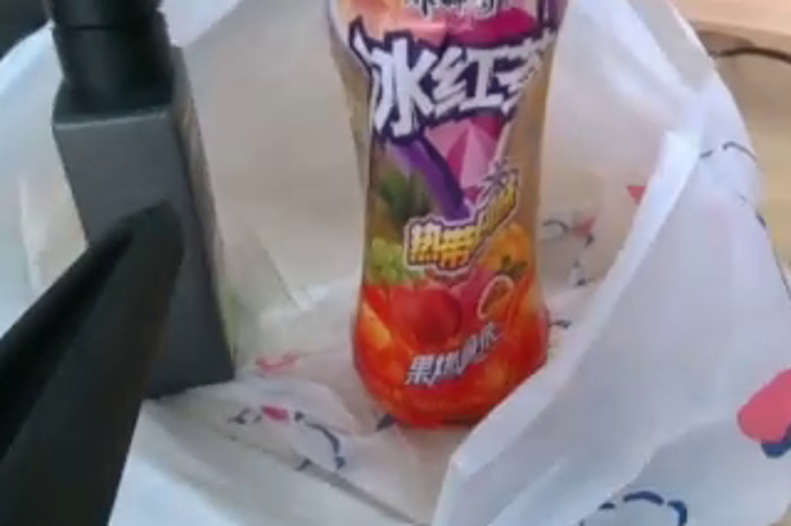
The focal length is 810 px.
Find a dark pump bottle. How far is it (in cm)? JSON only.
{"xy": [127, 130], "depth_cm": 21.6}
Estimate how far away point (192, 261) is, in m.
0.238
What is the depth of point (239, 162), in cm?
31.2
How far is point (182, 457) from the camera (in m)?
0.247
